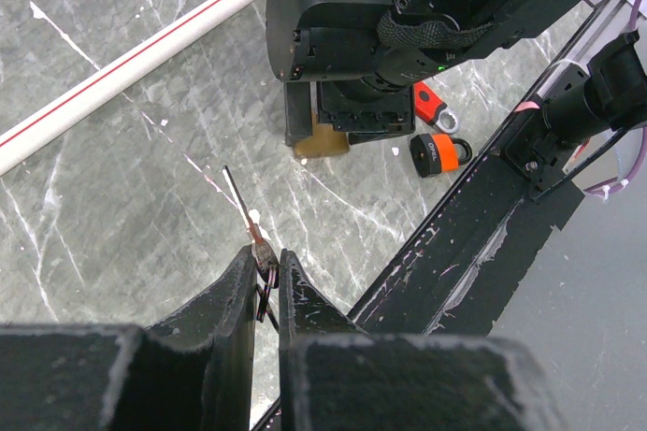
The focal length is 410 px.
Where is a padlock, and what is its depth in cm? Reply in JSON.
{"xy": [433, 148], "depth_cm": 42.6}
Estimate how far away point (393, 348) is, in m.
0.034
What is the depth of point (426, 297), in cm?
40.7
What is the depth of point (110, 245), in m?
0.349
